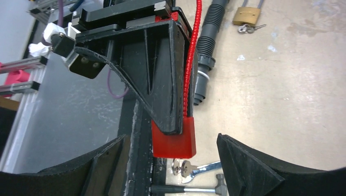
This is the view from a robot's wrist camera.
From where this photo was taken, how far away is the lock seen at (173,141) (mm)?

134 mm.

